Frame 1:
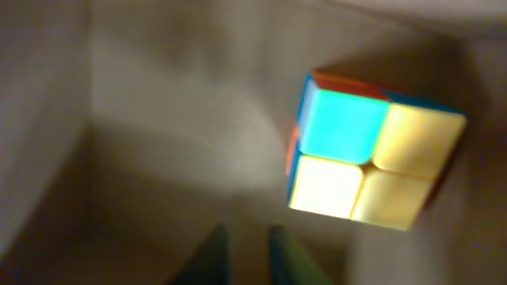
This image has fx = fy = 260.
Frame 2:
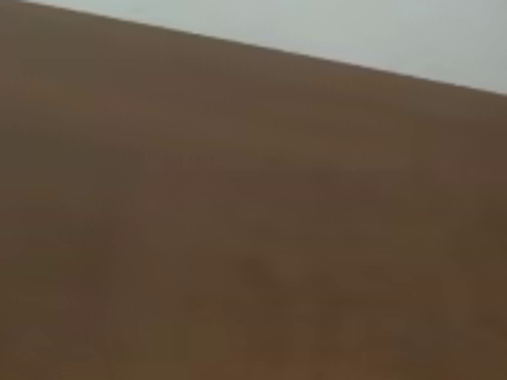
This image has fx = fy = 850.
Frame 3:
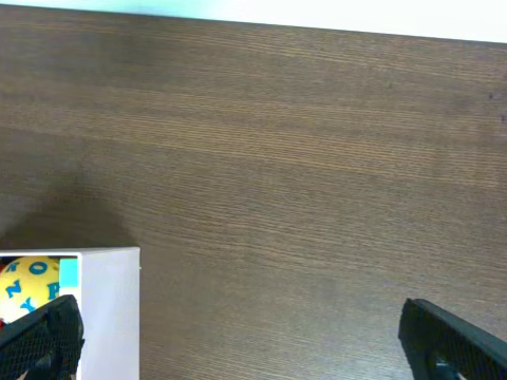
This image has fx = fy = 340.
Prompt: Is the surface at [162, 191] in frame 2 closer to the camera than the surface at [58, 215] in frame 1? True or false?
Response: False

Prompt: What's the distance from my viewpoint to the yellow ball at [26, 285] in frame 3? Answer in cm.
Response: 28

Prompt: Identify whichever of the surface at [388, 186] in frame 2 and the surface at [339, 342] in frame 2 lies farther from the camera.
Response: surface at [388, 186] in frame 2

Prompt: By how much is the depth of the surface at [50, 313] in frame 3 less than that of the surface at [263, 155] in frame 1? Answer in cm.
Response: 7

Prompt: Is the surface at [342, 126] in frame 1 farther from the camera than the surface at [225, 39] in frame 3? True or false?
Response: False

